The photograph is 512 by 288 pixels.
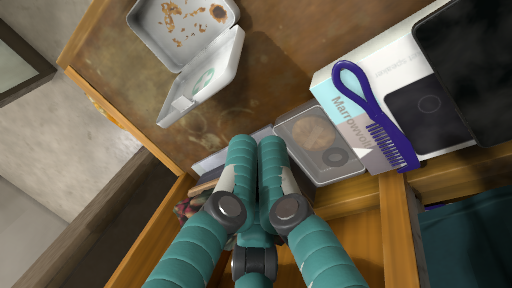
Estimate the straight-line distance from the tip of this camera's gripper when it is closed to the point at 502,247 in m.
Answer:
0.223

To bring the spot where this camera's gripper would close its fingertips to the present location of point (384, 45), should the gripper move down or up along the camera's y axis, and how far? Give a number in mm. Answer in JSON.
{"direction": "up", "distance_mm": 110}

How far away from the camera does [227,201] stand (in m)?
0.089

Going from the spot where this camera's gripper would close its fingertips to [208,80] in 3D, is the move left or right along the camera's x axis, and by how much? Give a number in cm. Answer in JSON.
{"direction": "left", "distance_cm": 5.7}

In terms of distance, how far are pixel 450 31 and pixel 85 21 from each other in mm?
468

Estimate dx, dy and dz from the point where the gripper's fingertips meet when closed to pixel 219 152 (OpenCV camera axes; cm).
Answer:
(-6.6, 0.6, 37.3)

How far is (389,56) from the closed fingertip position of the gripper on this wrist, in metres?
0.232

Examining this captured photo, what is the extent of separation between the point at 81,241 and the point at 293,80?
111.3 cm

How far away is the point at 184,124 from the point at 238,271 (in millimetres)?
422

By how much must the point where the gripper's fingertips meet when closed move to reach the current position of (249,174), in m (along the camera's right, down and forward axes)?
(-0.003, 0.002, -0.021)

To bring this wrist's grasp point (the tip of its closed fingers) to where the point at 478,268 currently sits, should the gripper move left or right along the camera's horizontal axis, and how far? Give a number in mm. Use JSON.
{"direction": "right", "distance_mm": 173}

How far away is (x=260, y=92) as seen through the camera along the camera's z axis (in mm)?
411

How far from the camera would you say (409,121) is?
0.326 meters

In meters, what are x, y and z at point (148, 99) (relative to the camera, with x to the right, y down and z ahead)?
(-0.185, -0.077, 0.482)

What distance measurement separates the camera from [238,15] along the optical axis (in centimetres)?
33.9

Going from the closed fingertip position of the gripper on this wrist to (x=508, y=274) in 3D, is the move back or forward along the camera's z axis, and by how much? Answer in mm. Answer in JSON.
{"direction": "forward", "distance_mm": 79}

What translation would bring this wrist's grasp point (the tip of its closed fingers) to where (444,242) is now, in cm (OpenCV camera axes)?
(16.8, 7.8, 12.1)

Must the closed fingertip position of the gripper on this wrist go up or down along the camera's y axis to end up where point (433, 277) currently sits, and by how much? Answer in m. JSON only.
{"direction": "down", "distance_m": 0.103}

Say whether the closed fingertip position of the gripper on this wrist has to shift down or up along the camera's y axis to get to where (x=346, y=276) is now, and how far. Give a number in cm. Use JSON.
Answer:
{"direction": "down", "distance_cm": 2.2}

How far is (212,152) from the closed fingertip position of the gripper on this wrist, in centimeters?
39.9
